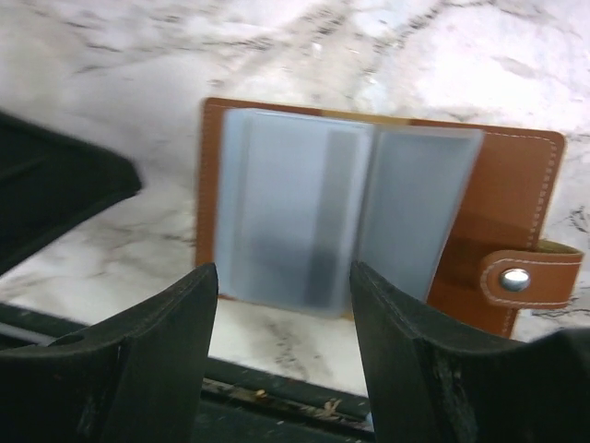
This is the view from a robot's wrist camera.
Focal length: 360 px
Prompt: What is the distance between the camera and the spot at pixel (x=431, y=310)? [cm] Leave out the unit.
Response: 9.1

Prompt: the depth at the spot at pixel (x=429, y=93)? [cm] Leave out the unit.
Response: 16.5

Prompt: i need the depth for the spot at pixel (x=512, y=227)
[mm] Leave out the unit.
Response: 140

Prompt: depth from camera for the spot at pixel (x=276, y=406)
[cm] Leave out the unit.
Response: 22.2

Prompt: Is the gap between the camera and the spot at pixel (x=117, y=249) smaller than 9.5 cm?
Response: no

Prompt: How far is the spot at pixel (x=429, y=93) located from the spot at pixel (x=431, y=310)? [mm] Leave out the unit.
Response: 113

